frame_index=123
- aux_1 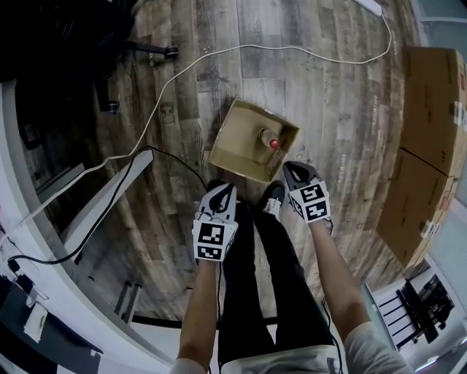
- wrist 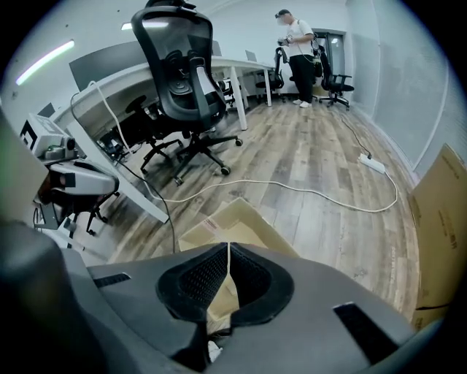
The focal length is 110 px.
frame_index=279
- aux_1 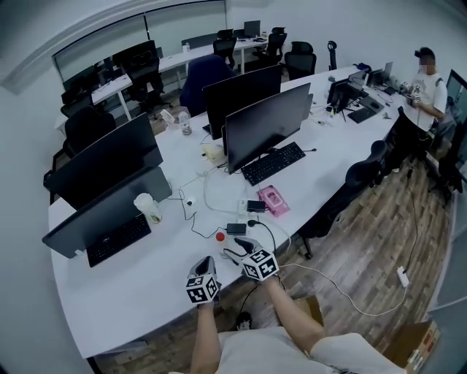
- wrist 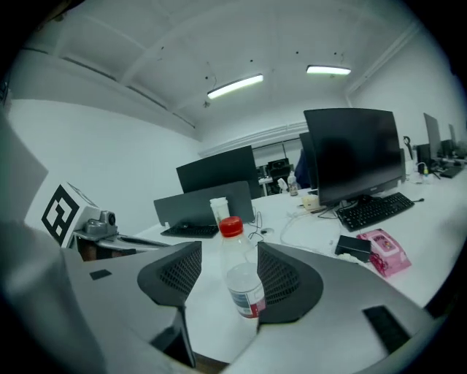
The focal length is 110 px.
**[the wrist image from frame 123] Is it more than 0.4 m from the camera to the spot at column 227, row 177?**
yes

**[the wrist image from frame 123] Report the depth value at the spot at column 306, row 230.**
0.402 m

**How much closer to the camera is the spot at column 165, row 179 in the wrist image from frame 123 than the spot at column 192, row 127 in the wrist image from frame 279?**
2.252 m

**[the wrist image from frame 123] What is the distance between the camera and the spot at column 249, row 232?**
0.460 m

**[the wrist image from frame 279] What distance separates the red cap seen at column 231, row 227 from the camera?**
0.133 m

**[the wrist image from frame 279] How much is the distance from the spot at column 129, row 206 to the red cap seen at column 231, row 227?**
1.842 m

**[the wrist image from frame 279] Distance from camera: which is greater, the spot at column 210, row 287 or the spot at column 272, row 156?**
the spot at column 272, row 156

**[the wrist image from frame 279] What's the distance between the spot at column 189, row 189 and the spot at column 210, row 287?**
0.692 m

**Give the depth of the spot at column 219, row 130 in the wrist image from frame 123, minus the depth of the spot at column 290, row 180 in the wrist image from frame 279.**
0.489 m

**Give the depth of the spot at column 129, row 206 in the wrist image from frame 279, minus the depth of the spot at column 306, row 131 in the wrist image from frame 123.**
0.346 m

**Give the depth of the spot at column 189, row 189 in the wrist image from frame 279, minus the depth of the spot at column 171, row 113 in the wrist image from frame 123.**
0.397 m

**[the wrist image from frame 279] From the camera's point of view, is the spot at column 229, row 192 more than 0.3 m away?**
yes

